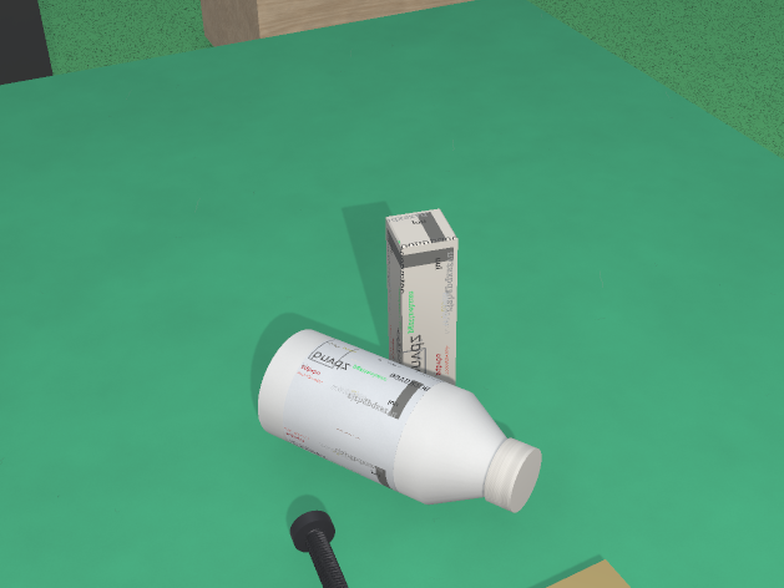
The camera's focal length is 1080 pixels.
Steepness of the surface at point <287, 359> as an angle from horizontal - 24°
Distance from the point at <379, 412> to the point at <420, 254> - 7.6 cm
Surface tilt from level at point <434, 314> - 90°
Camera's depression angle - 35°
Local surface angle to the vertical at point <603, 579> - 90°
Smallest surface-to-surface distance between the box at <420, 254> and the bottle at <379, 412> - 0.7 cm
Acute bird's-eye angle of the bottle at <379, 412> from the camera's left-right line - 33°
